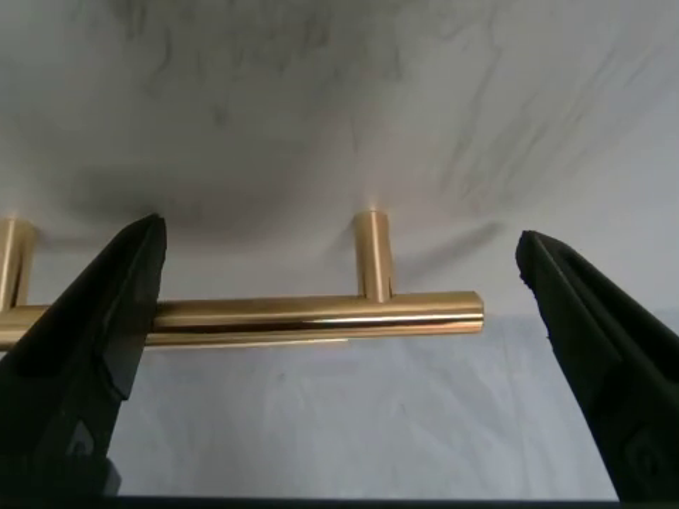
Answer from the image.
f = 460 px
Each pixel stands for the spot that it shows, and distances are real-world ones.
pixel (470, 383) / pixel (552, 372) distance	0.104 metres
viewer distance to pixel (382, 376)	0.539 metres
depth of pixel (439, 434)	0.539 metres
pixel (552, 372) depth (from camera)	0.572 metres
